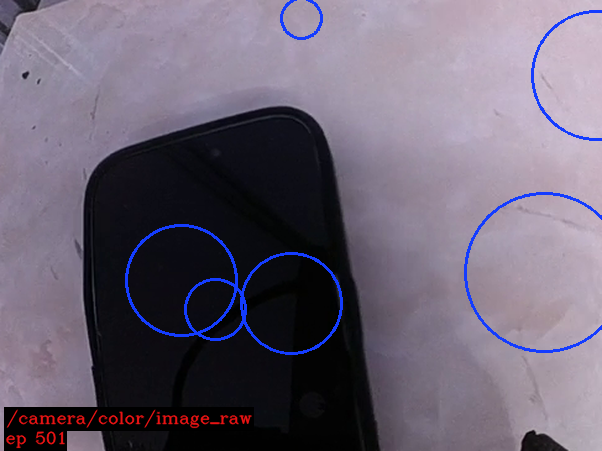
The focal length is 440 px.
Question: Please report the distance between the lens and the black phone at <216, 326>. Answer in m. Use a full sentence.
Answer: The black phone at <216, 326> is at a depth of 0.108 m.

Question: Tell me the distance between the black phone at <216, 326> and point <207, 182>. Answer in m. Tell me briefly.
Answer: Straight-line distance, the black phone at <216, 326> to point <207, 182>: 0.039 m.

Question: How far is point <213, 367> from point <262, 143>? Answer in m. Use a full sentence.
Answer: distance from point <213, 367> to point <262, 143> is roughly 0.060 m

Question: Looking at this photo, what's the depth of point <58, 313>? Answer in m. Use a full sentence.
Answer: The z-distance from the camera to point <58, 313> is 0.131 m.

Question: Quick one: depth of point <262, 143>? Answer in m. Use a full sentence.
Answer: The photo places point <262, 143> at a depth of 0.117 m.

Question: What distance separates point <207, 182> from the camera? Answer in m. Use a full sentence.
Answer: The camera sees point <207, 182> at a depth of 0.117 m.

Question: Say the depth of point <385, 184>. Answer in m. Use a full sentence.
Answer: The distance between the camera and point <385, 184> comes out to 0.118 m.

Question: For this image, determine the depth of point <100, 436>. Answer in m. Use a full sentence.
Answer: In camera coordinates, point <100, 436> has a depth of 0.118 m.

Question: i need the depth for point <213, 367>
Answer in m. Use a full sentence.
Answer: Seen from the camera, point <213, 367> lies at a depth of 0.106 m.

